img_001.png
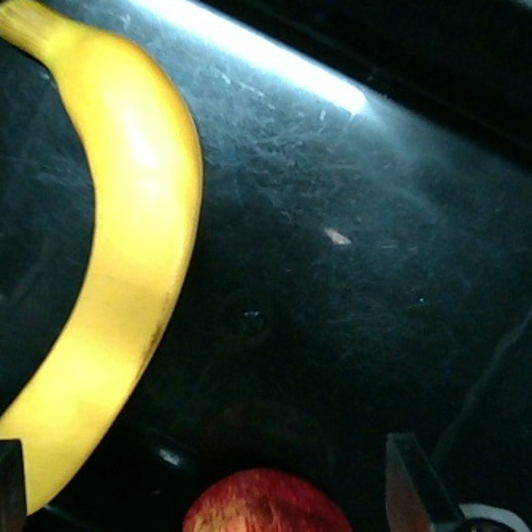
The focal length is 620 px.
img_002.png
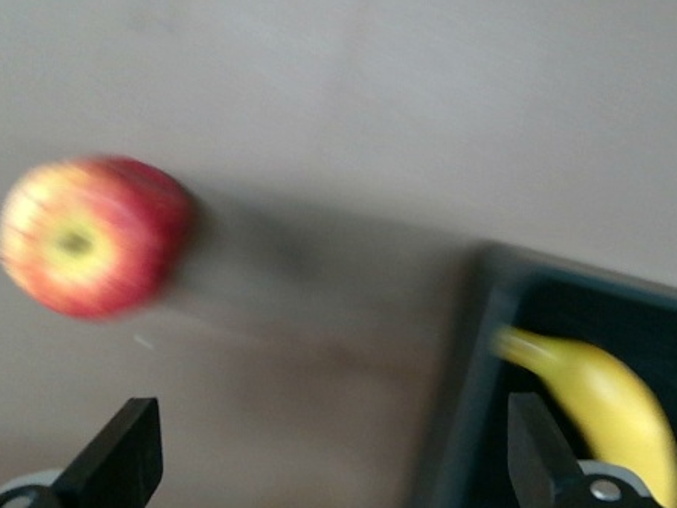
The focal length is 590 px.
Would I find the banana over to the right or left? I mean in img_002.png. right
